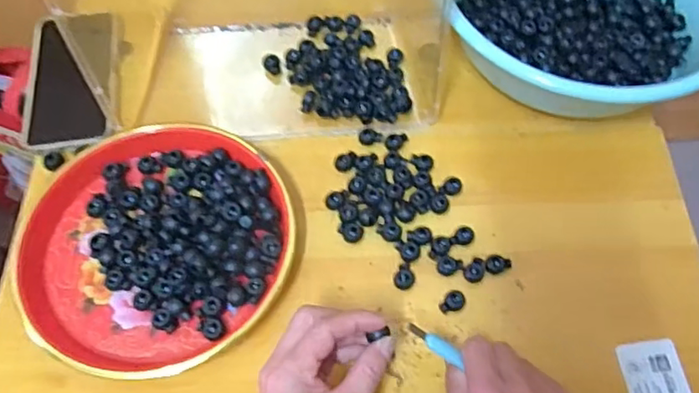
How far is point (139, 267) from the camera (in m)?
0.484
